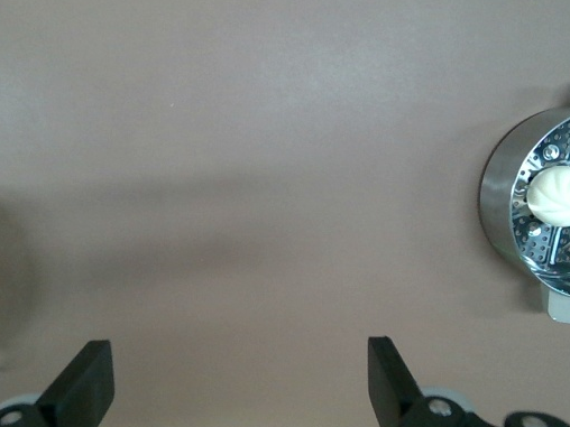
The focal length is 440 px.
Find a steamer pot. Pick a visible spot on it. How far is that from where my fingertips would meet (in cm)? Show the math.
Where the fingertips would meet: pixel (242, 343), depth ≈ 16.4 cm
Steamer pot: pixel (504, 184), depth ≈ 52.3 cm
Ahead = object depth − fingertip depth = 52.3 − 16.4 = 35.9 cm
Right of the fingertips ≈ 29.4 cm
Down from the fingertips ≈ -6.1 cm
Straight-line distance = √(ahead² + right² + down²) = √(35.9² + 29.4² + (-6.1)²) = 46.8 cm
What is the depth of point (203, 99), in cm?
56.3
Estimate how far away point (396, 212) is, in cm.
58.4
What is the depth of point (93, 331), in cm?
61.7
